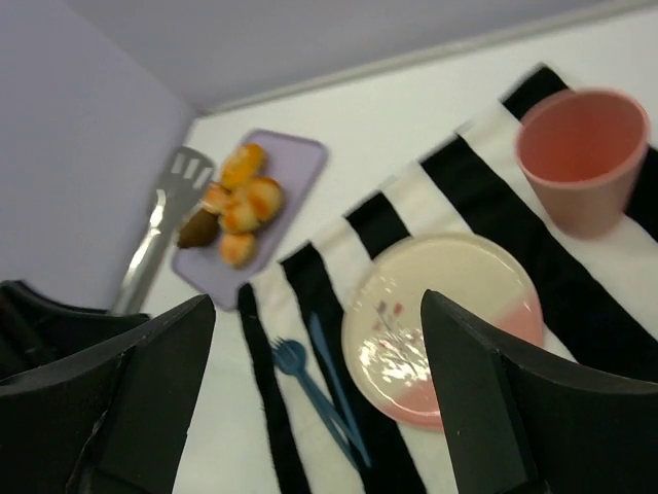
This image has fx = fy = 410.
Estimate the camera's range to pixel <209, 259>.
27.2 inches
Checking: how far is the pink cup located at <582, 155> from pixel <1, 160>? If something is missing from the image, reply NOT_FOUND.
32.6 inches
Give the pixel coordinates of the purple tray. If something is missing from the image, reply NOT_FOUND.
<300, 155>
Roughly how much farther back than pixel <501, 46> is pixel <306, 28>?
4.2 inches
